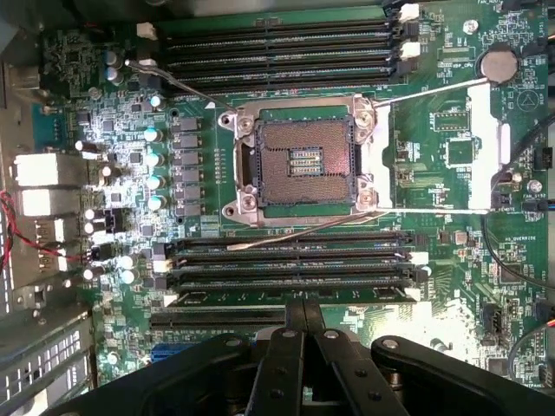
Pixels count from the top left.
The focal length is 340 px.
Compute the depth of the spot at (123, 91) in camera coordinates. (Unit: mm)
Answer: 210
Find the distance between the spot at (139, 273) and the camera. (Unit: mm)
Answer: 216
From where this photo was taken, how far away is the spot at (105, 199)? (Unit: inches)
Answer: 8.5
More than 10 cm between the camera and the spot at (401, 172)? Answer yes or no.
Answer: Yes.
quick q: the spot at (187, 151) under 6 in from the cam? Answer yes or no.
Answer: No.
